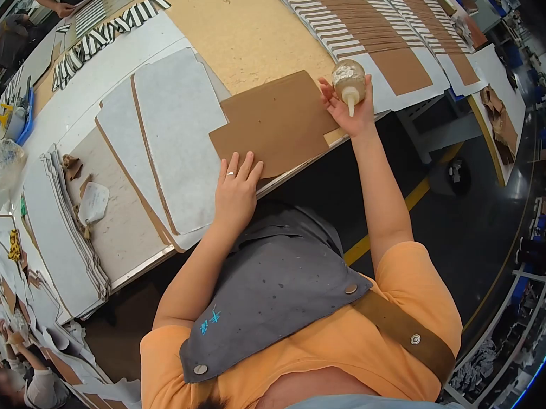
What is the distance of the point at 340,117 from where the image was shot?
37.7 cm

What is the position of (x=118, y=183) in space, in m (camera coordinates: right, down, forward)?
(-0.340, -0.044, 0.390)

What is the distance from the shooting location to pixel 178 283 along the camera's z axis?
12.44 inches

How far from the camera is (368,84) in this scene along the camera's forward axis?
0.33m

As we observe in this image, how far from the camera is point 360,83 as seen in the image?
30.8 cm

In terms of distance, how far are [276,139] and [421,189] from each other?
120.9cm

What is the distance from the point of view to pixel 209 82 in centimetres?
40.1

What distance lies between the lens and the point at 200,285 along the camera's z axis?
0.31m

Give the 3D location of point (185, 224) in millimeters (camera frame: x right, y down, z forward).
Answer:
(-169, 40, 395)

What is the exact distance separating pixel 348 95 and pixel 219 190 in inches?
10.85

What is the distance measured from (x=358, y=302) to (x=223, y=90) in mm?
447

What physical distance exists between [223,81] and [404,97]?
0.45 meters

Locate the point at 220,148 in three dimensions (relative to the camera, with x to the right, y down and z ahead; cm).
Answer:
(-10.2, -11.0, 40.6)

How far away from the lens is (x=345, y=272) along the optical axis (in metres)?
0.24

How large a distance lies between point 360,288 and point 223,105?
1.333ft

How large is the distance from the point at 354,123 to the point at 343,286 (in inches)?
11.11

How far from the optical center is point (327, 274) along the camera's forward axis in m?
0.25

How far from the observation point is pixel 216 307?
234 mm
